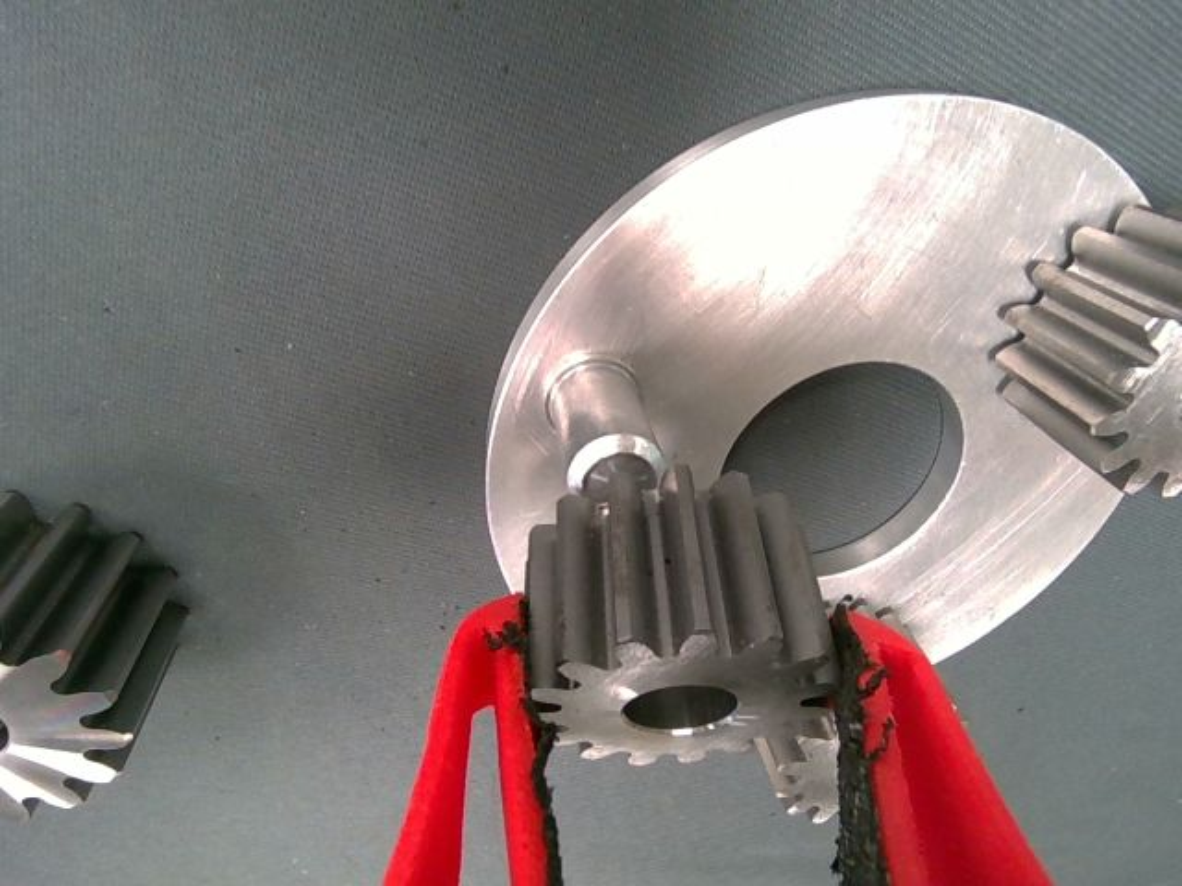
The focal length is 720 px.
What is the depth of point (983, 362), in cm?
13.1
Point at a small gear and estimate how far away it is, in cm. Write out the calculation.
Location: (1094, 368)
Edges: (1089, 227), (1089, 466)
Span in pixels = 466 - 227 = 239 px
Real span ≈ 3.9 cm
Depth = focal length * real span / span in pixels = 720 * 3.9 / 239 = 11.7 cm
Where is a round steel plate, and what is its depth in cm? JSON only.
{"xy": [822, 239], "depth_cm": 11.4}
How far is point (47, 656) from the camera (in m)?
0.11
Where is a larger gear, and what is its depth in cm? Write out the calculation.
Location: (684, 645)
Edges: (530, 629), (820, 601)
Span in pixels = sqrt((820 - 530)^2 + (629 - 601)^2) = 291 px
Real span ≈ 3.5 cm
Depth = focal length * real span / span in pixels = 720 * 3.5 / 291 = 8.7 cm
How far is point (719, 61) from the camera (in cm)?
10.5
